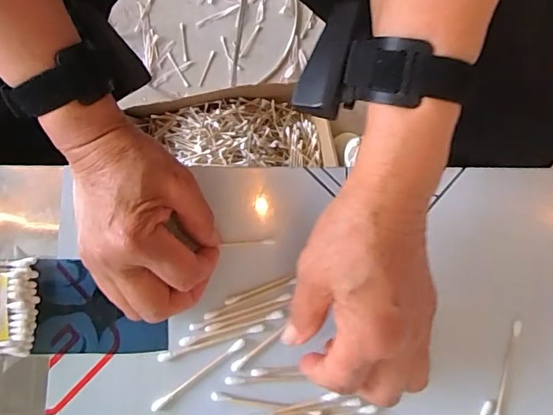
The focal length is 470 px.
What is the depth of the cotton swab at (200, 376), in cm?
30.4
